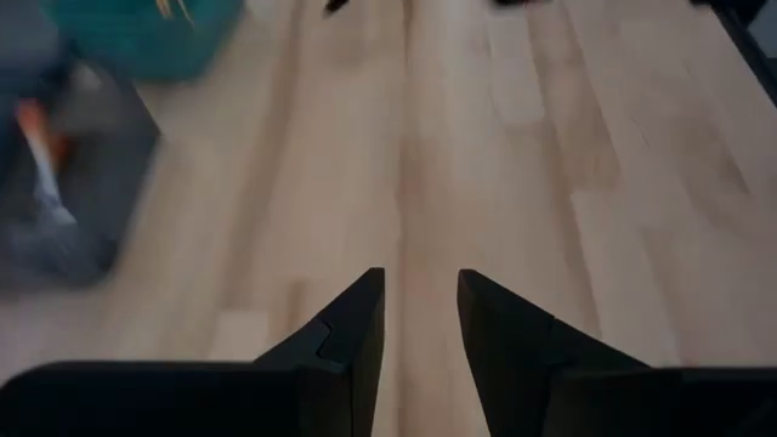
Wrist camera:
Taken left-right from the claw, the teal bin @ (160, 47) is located 24 centimetres to the left.
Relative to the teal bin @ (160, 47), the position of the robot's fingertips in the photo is lower.
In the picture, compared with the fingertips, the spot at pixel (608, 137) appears higher.
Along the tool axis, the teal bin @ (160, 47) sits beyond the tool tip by 33 centimetres.
